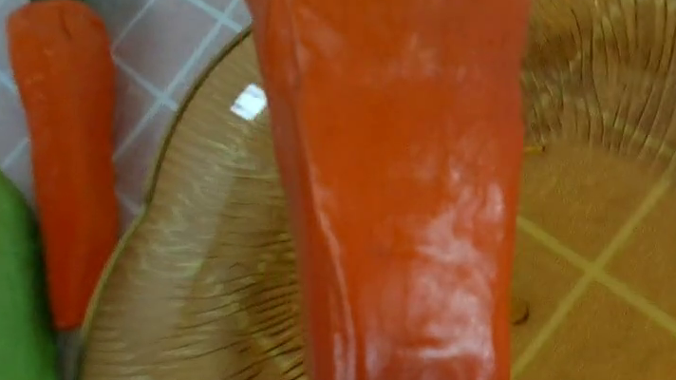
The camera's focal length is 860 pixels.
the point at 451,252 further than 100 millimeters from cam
Yep
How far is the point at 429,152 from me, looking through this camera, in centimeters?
I'd estimate 13.5 centimeters.
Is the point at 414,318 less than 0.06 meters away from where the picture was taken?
Nope
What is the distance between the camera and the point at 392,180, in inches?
It's about 5.3 inches away.
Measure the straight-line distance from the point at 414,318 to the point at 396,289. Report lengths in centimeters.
Best guess: 0.6 centimeters.
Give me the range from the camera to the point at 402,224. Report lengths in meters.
0.134 meters, roughly.
